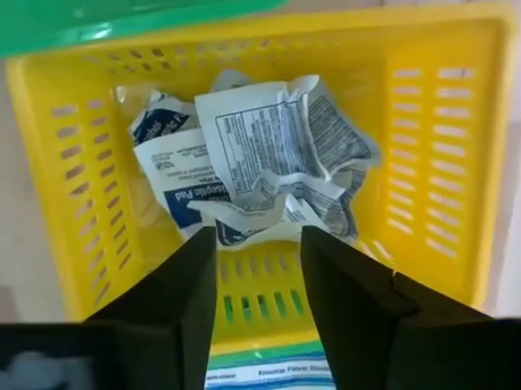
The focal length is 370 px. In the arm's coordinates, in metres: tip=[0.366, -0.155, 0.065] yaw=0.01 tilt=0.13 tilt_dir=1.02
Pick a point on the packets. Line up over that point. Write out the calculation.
Packets: at (250, 163)
Going straight down, the gripper lands at: (247, 199)
Error right in the image ~ 0.001 m
Error up in the image ~ 0.016 m
Image right, in the arm's axes = (cos(yaw), sin(yaw)) = (cos(0.01), sin(0.01)) = (1.000, 0.010)
Image up, in the arm's axes = (-sin(yaw), cos(yaw)) = (-0.010, 1.000)
Move = error right * image right + error up * image up = 0.001 * (1.000, 0.010) + 0.016 * (-0.010, 1.000) = (0.001, 0.016) m
Target = tip + move = (0.366, -0.155) + (0.001, 0.016) = (0.367, -0.139) m
Distance to move = sqrt(0.001**2 + 0.016**2) = 0.016 m
Already lined up (within 0.02 m)? 0.016 < 0.02, so yes
